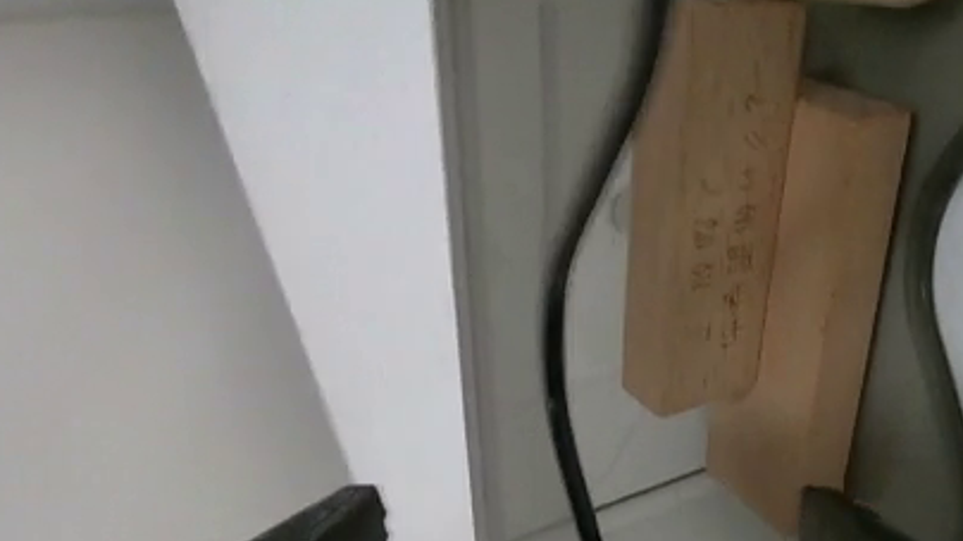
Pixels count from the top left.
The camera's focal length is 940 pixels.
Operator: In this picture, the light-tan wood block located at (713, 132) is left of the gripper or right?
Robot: right
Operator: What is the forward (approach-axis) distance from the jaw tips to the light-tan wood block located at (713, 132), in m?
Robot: 0.052 meters
